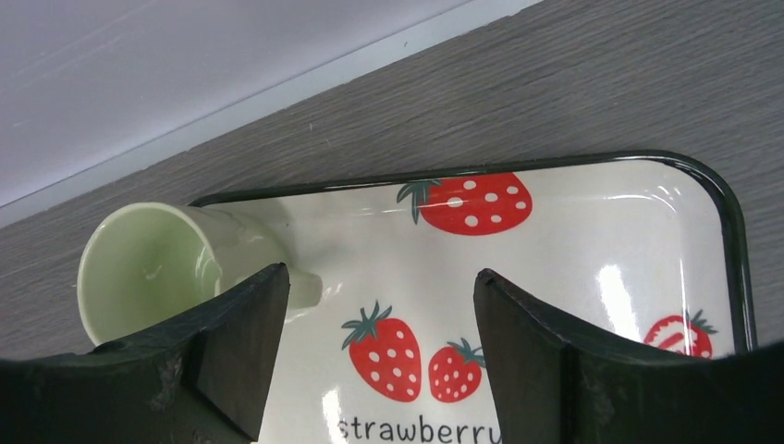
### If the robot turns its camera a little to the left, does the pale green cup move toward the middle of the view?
yes

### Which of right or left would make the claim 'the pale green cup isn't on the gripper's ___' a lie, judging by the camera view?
left

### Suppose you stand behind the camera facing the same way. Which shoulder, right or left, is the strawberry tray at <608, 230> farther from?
left

